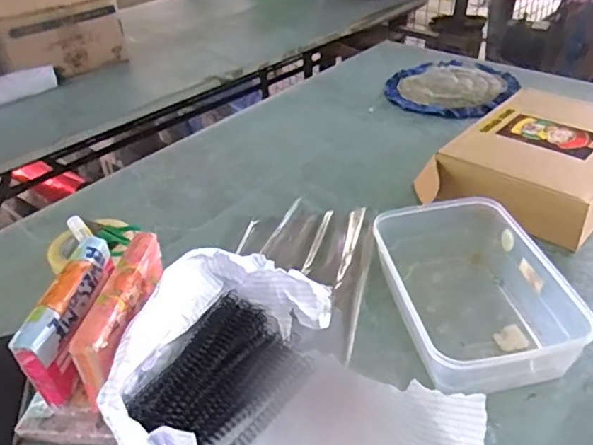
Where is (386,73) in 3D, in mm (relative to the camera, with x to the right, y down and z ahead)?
(201, -331, 1227)

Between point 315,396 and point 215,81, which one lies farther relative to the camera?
point 215,81

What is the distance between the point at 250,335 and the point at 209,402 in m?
0.084

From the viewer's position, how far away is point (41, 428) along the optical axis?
52.3 cm

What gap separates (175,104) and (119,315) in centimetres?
124.8

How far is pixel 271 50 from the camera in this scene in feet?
6.923

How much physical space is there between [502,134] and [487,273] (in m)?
0.249

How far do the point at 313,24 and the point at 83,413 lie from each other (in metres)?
1.941

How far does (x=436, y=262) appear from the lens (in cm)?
67.8

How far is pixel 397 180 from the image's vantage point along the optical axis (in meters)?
0.870

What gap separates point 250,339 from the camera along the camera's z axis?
57.1 cm

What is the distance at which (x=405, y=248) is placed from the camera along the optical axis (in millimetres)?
683

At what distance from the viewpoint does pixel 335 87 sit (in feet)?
3.822

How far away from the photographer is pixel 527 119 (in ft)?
2.721

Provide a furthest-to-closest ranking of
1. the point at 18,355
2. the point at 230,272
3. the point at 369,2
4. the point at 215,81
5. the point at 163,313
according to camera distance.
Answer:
1. the point at 369,2
2. the point at 215,81
3. the point at 230,272
4. the point at 163,313
5. the point at 18,355

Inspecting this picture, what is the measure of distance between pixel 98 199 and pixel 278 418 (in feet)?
1.616

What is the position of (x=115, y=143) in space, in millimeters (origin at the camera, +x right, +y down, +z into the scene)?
(-549, -239, 1697)

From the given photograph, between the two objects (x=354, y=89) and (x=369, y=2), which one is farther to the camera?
(x=369, y=2)

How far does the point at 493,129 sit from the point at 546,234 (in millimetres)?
198

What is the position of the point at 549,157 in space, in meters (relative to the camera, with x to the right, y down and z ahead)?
(0.340, -0.087, 0.740)

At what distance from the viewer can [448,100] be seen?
105.8 cm

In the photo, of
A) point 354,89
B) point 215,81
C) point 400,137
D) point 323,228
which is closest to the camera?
point 323,228
